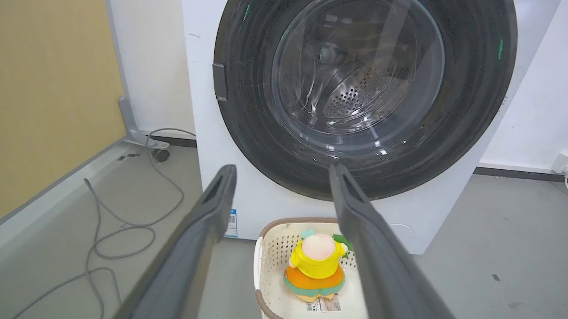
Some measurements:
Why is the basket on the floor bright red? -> It isn't red; it's off-white.
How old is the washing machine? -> I can't tell the washing machine's age from the photo.
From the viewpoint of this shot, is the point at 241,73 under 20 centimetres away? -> No
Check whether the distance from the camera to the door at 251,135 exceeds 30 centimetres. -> Yes
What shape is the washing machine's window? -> It's round.
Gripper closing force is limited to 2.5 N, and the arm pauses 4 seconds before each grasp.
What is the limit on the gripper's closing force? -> The gripper's closing force is limited to 2.5 N.
